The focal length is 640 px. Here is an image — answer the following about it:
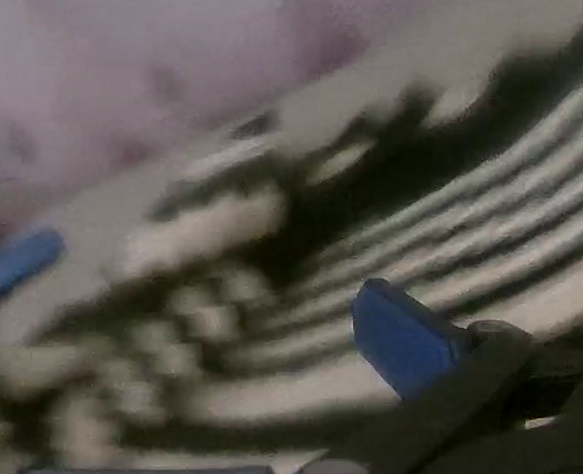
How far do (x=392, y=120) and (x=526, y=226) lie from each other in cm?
14.6

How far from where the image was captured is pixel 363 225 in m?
0.32

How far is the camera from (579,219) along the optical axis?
0.763 ft

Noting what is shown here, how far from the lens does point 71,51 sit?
59.1cm

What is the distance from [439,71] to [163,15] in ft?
0.82

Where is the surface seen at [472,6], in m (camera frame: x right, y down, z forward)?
(0.136, -0.158, 0.439)

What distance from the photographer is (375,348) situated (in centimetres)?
12.1

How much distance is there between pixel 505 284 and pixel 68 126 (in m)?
0.56

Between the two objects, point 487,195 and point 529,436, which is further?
point 487,195

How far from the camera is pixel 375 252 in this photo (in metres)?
0.30

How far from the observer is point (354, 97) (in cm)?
46.6

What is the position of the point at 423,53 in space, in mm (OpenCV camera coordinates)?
(96, -124, 442)

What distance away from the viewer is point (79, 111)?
0.65m

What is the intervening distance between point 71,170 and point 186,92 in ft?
0.73

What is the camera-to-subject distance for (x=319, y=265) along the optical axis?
319mm

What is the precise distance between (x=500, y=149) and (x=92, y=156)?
1.697 ft

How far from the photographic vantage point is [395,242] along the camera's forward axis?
297 millimetres

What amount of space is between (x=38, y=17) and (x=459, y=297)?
50.2cm

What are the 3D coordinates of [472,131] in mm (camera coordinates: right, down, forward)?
(92, -49, 316)
